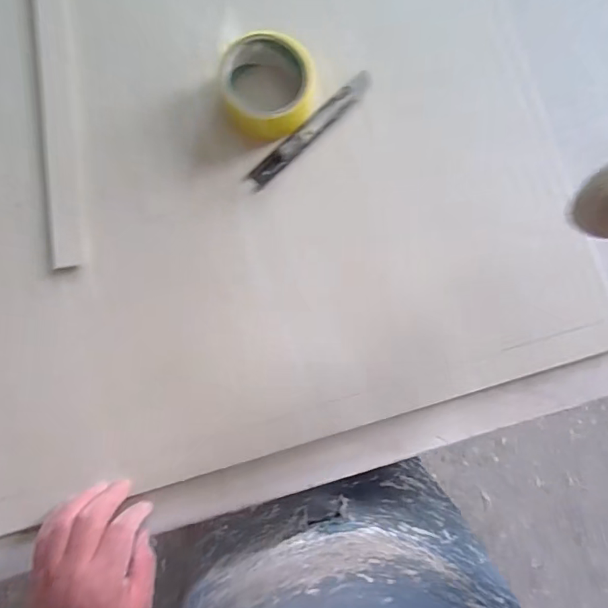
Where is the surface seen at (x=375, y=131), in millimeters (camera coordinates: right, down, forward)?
(73, -176, 496)

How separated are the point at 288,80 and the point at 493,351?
1.130 feet

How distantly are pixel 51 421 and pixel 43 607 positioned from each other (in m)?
0.15

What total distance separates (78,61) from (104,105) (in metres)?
0.05

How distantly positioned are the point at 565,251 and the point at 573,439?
113.0 centimetres

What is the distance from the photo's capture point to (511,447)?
1.37 metres

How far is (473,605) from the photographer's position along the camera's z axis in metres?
0.34

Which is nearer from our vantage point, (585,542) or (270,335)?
(270,335)

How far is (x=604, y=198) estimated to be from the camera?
31.1cm

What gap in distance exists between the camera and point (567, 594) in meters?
1.34

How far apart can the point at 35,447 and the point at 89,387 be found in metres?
0.07

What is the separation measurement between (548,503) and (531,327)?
1135mm

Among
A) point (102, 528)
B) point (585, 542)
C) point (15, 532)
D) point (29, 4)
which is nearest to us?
point (102, 528)

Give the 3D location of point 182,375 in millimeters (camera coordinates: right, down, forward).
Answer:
(-120, 71, 462)

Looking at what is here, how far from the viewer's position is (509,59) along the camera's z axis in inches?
20.60

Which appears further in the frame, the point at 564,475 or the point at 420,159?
the point at 564,475

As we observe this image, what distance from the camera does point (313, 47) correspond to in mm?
514

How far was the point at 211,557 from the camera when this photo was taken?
496 mm

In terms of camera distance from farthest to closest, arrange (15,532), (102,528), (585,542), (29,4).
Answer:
(585,542)
(29,4)
(15,532)
(102,528)

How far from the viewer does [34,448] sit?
16.82 inches

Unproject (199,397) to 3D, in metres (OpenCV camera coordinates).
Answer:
(-0.103, 0.092, 0.459)

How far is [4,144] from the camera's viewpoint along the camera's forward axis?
0.46 meters
